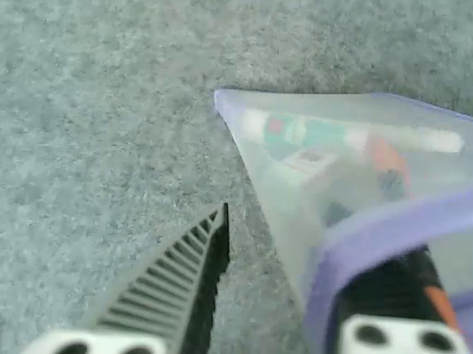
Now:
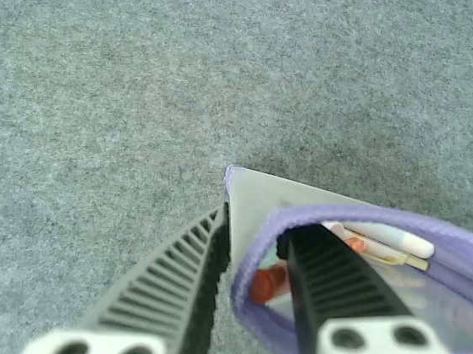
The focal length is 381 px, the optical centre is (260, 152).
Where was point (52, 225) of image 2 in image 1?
[69, 122]
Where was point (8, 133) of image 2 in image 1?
[21, 19]
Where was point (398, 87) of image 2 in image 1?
[453, 7]
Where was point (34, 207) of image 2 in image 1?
[50, 102]
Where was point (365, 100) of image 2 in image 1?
[414, 18]
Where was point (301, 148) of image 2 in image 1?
[336, 66]
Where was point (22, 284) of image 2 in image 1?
[40, 178]
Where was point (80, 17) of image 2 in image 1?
out of view
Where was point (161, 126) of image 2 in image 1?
[186, 27]
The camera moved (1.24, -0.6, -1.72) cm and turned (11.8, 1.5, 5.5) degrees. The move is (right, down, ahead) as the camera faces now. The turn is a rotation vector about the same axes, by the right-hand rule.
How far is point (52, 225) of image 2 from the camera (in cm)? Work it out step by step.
Same point in image 1: (69, 122)
Lens distortion: small
Without the rotation = (69, 122) rotated by (-11.8, -1.5, -5.5) degrees = (56, 220)
Disparity in y = 220 - 225 = -5 px, too small to triangulate
Estimated depth ≈ 27.7 cm
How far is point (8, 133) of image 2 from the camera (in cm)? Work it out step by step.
Same point in image 1: (21, 19)
Lens distortion: small
Without the rotation = (21, 19) rotated by (-11.8, -1.5, -5.5) degrees = (10, 124)
Disparity in y = 124 - 133 = -9 px, too small to triangulate
Estimated depth ≈ 28.8 cm
